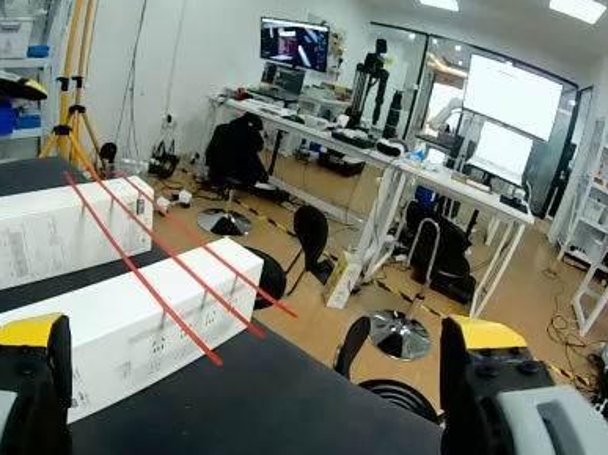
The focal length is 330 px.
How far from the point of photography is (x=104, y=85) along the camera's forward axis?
2.05 m

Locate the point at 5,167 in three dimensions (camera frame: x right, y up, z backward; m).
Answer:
(-0.723, 0.119, -0.555)

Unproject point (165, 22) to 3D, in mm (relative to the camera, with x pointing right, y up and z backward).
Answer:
(-1139, 1721, -2228)

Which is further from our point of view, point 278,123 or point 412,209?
point 278,123

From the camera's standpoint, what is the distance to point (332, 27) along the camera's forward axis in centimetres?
436.6

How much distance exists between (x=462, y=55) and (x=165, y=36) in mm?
4851

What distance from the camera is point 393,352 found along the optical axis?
59.96 inches

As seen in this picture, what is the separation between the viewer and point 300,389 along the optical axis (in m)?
0.35

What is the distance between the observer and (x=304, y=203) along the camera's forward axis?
287.1cm

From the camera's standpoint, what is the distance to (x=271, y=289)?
1.11 metres

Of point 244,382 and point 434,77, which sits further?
point 434,77

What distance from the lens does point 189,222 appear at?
2.11 m

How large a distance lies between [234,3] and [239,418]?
137.52 inches

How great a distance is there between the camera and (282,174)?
3531 millimetres

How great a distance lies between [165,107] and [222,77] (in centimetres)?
74.9

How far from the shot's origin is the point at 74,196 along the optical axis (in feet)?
1.20

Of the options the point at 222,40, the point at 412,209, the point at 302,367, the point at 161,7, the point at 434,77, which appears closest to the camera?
the point at 302,367

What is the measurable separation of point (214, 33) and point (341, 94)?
2628 mm

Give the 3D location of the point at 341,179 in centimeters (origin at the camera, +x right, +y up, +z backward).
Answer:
(45.1, 55.8, -388.9)

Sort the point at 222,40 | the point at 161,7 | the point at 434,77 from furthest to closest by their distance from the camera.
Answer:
the point at 434,77 > the point at 222,40 > the point at 161,7

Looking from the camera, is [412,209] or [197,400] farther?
[412,209]

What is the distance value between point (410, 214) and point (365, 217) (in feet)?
5.80

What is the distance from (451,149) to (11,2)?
3264 mm
